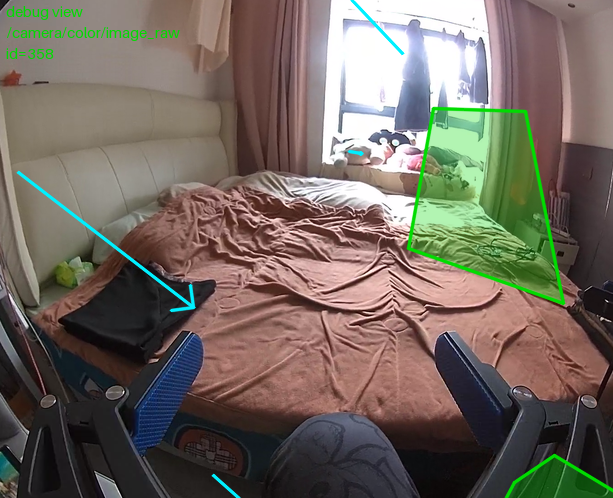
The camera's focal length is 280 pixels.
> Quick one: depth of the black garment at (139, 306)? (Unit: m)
About 0.54 meters.
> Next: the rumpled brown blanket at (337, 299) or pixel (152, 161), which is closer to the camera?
The rumpled brown blanket at (337, 299).
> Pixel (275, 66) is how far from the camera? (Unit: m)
About 1.69 meters.
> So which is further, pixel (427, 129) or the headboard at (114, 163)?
Pixel (427, 129).
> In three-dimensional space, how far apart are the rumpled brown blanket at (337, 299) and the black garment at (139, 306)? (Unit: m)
About 0.46 meters.
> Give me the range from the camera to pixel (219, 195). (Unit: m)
About 1.09 meters.
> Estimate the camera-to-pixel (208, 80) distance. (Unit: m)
About 1.59 meters.
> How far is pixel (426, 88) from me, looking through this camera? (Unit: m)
About 2.03 meters.
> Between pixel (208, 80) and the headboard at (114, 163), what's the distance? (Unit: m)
About 1.09 meters.
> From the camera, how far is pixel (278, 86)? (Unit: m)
About 1.77 meters.
